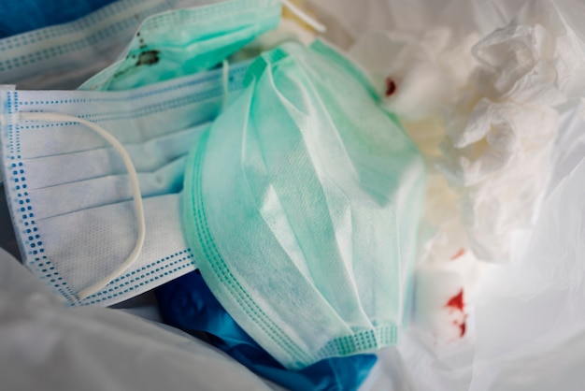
I'm curious how wide the green surgical face mask near (306, 209) is. Give it in centimetres. Just the number. Answer: 14.8
